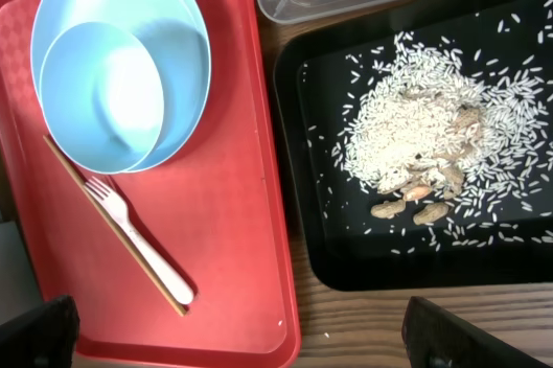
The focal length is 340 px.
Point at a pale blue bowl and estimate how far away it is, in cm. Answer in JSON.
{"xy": [100, 85], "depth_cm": 32.1}
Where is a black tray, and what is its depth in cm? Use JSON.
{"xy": [353, 261], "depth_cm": 28.4}
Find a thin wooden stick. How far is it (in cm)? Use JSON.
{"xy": [74, 176], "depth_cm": 35.1}
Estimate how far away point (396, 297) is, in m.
0.28
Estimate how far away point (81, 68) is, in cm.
30.0
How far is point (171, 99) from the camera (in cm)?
27.6
